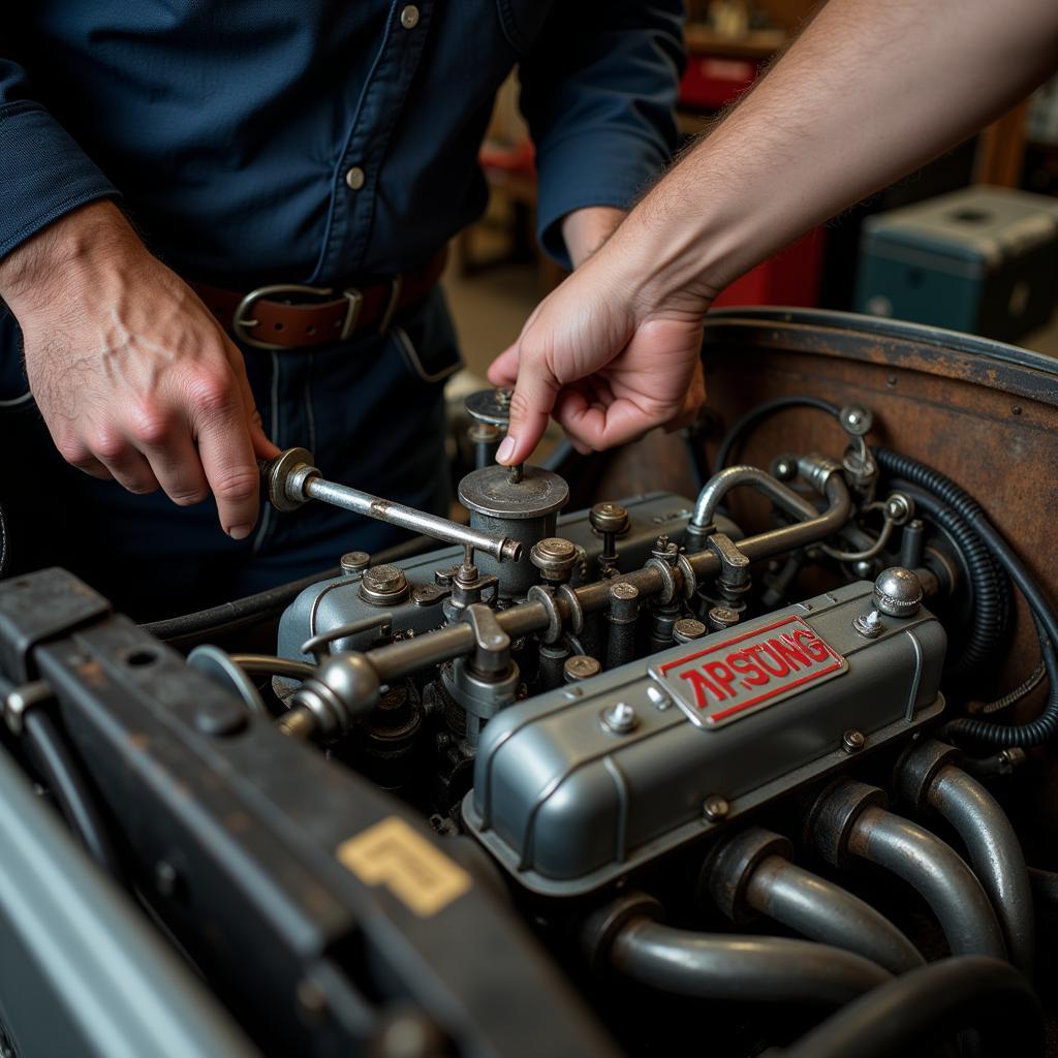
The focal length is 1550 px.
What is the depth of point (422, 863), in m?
0.545
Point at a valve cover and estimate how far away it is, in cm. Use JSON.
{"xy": [692, 738], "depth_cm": 67.1}
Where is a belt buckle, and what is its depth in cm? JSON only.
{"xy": [292, 289], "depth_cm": 93.6}
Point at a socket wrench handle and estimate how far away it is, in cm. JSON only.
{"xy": [311, 485], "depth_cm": 78.4}
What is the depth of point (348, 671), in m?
0.648
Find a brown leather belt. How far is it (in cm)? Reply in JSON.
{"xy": [317, 314], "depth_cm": 95.3}
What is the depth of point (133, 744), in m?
0.580
